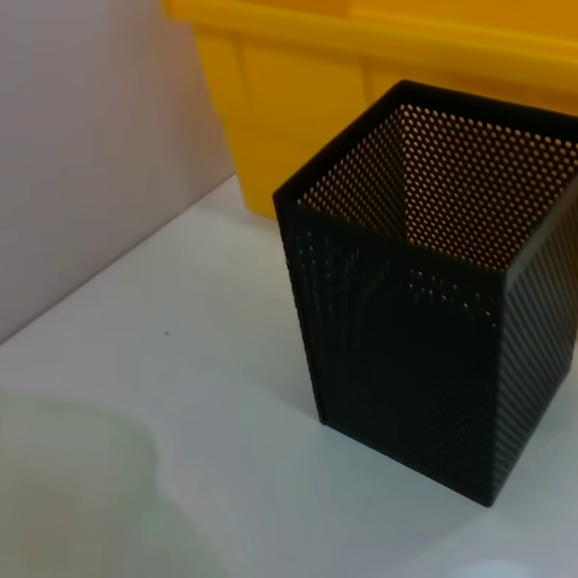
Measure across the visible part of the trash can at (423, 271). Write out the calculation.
Actual span ≈ 13.2 cm
Edge pixels: (385, 452), (462, 93)
Apparent span = √((462 - 385)² + (452 - 93)²) = 367 px
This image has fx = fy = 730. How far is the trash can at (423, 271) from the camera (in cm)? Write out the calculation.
Distance = focal length × actual span / apparent span = 730 × 13.2 / 367 = 26.3 cm
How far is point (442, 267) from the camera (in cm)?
19.2
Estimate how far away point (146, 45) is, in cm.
33.4
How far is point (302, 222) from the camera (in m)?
0.215
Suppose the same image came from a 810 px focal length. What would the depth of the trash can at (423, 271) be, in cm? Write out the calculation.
Distance = focal length × actual span / apparent span = 810 × 13.2 / 367 = 29.1 cm
